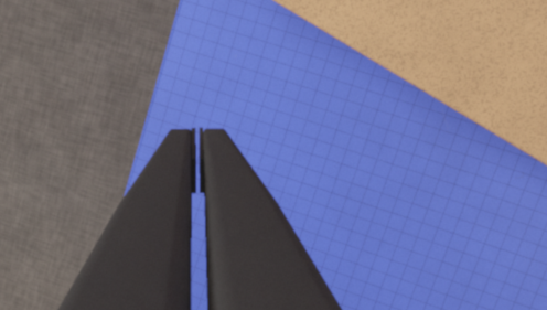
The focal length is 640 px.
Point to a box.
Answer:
[515, 1]

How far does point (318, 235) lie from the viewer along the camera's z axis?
0.374 m

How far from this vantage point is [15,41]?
1217mm

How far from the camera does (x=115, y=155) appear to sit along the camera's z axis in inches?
49.09

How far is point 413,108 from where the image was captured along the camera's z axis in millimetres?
357
